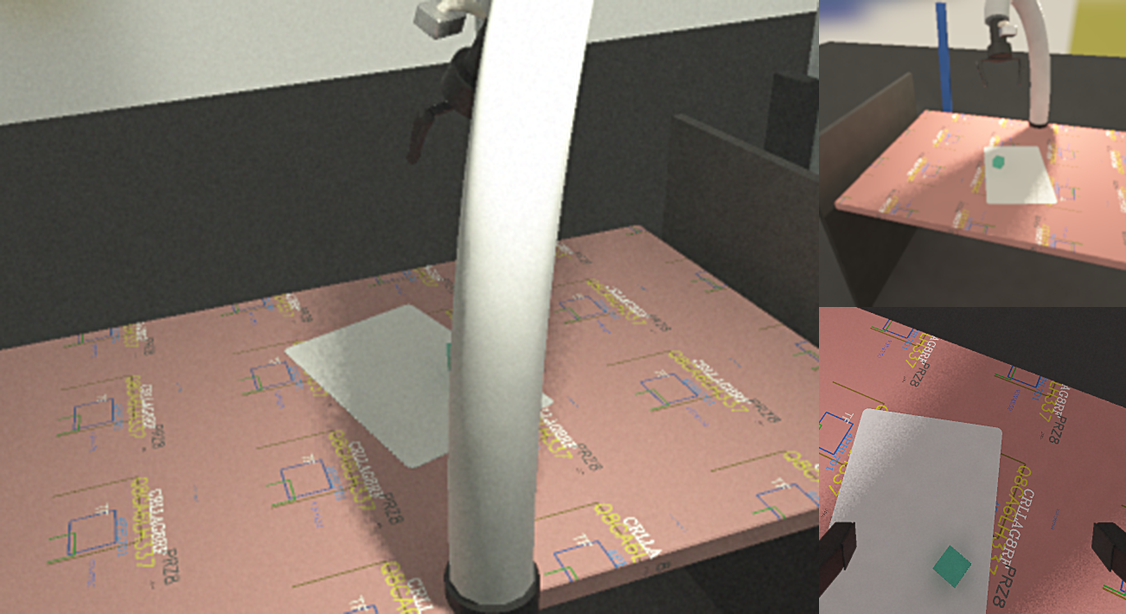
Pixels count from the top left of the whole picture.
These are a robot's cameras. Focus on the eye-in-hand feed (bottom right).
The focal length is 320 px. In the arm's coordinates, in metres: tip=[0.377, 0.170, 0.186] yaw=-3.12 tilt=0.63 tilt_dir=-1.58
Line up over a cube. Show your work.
Cube: at (952, 566)
Going straight down, the gripper lands at: (951, 555)
Gap right in the image ≈ 0.002 m
Gap up in the image ≈ -0.012 m
Image right, in the arm's axes = (cos(yaw), sin(yaw)) = (cos(-3.12), sin(-3.12)) = (-1.000, -0.022)
Image up, in the arm's axes = (-sin(yaw), cos(yaw)) = (0.022, -1.000)
Move = gap right × image right + gap up × image up = 0.002 × (-1.000, -0.022) + (-0.012) × (0.022, -1.000) = (-0.002, 0.012) m
Target = tip + move = (0.377, 0.170) + (-0.002, 0.012) = (0.375, 0.182) m
Length of the move = √((-0.002)² + 0.012²) = 0.012 m
Lined up already (within 0.02 m)? 0.012 < 0.02, so yes
